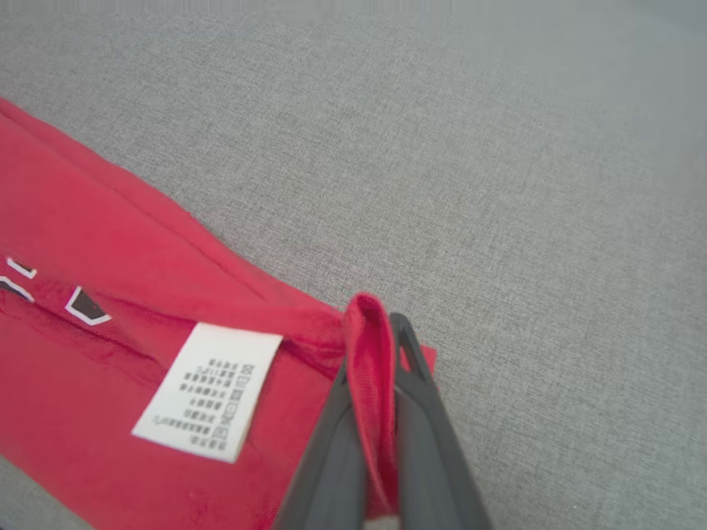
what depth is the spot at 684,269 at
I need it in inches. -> About 6.4 inches from the camera.
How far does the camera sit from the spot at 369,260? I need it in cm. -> Roughly 16.7 centimeters from the viewpoint.
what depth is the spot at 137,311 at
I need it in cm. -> 15.7 centimeters, roughly.
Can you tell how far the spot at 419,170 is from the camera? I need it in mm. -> About 187 millimeters.
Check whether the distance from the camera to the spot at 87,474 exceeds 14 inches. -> no
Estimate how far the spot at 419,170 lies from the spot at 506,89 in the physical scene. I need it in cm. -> 8.2 centimeters or so.
